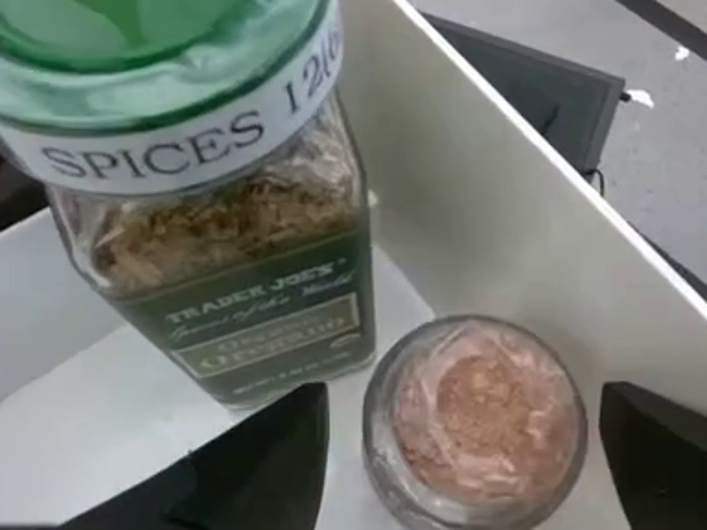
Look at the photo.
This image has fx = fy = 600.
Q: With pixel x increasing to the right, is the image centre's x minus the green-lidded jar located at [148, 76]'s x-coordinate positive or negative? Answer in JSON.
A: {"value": "positive"}
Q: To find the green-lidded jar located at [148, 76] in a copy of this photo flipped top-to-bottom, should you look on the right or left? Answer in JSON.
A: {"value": "left"}
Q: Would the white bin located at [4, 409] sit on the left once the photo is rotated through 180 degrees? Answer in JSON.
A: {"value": "no"}
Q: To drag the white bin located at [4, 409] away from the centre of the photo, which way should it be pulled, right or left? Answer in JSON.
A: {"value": "left"}
